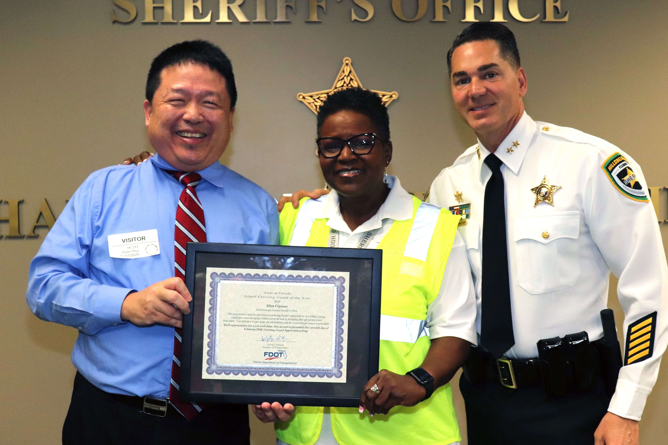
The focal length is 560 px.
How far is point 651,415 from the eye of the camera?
359cm

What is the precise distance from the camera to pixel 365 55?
358 centimetres

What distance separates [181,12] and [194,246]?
8.17ft

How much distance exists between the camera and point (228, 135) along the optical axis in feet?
6.54

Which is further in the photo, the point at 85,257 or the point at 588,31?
the point at 588,31

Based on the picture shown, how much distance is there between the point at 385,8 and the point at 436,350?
2.58 metres

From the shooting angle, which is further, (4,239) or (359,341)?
(4,239)

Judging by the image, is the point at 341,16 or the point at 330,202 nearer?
the point at 330,202

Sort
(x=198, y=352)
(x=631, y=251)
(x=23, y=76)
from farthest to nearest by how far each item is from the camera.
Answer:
(x=23, y=76) > (x=631, y=251) > (x=198, y=352)

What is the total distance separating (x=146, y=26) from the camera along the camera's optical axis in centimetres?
352

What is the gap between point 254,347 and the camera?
1.52 meters

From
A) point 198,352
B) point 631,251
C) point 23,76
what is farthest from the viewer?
point 23,76

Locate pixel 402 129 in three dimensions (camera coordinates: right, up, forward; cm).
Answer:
(44, 60, 361)

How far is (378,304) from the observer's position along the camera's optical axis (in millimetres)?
1525

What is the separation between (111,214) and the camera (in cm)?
180

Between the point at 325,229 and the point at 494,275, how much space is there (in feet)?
2.00

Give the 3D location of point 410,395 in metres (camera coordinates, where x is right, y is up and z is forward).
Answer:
(0.20, -0.45, 1.47)

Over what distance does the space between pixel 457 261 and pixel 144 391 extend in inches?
40.0

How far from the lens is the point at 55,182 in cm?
356

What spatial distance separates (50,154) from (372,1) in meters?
2.25

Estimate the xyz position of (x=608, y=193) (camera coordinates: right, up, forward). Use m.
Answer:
(0.91, 0.10, 1.84)

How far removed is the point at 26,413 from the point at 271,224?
2615mm

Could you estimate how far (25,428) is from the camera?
358 cm
